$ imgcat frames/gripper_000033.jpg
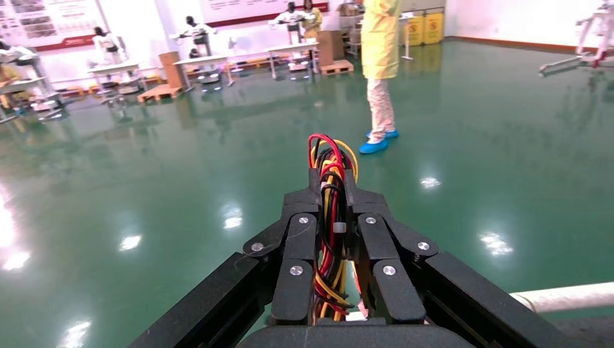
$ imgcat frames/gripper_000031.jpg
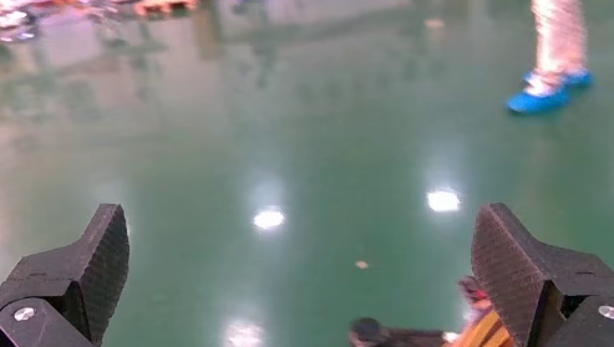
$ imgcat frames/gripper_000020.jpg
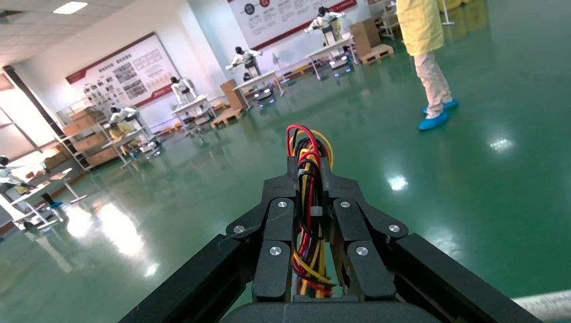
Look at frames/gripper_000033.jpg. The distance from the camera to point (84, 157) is 3.83 meters.
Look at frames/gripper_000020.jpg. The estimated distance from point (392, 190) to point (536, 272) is 1.00 meters.
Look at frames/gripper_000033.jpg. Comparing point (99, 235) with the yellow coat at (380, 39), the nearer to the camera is point (99, 235).
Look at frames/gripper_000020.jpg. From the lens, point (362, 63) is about 6.68 meters away.
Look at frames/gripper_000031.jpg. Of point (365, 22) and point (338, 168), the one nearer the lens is point (338, 168).
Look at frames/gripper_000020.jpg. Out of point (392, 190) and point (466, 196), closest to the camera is point (466, 196).
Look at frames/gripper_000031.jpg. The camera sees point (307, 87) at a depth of 3.65 meters.
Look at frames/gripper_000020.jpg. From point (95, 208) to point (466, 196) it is 5.61 meters.
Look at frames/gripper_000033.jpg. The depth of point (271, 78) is 7.05 meters.
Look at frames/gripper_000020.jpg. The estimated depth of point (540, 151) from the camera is 1.88 meters.
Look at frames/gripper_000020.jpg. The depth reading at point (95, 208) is 5.12 meters.
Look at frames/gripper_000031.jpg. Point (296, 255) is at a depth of 2.04 meters.
